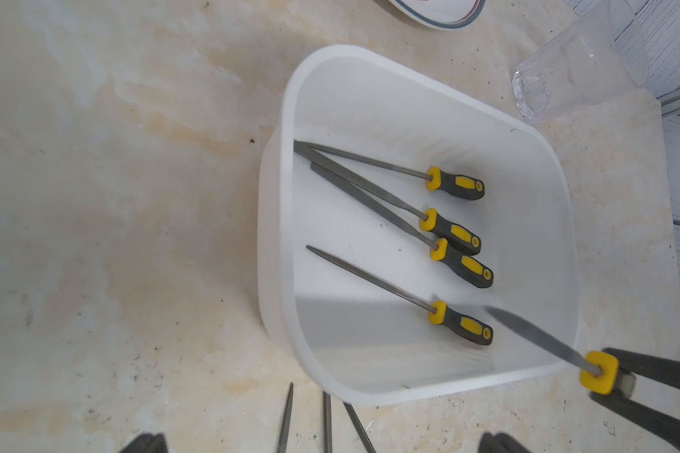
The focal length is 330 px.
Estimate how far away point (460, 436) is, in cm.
26.4
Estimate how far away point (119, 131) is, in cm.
16.8
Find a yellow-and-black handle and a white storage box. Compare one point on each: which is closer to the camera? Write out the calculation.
Yellow-and-black handle: at (462, 187), depth ≈ 26.6 cm
White storage box: at (363, 340), depth ≈ 22.4 cm
Compare the depths: 22.4 < 26.6
Closer to the camera: white storage box
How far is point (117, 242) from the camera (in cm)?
16.2
